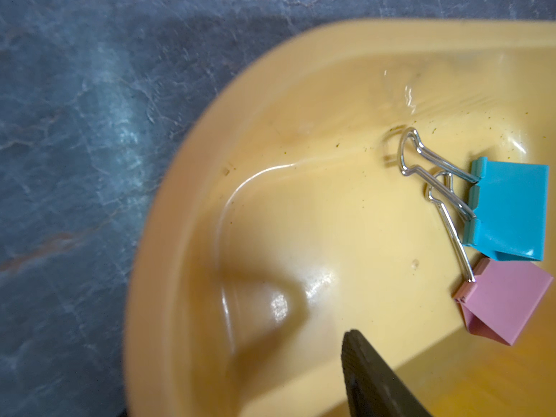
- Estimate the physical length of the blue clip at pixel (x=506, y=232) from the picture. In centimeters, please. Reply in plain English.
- Judging from the image, the blue clip at pixel (x=506, y=232) is about 5.3 centimeters long.
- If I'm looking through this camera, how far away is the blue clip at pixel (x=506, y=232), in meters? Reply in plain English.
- Relative to the camera, the blue clip at pixel (x=506, y=232) sits at a depth of 0.137 meters.
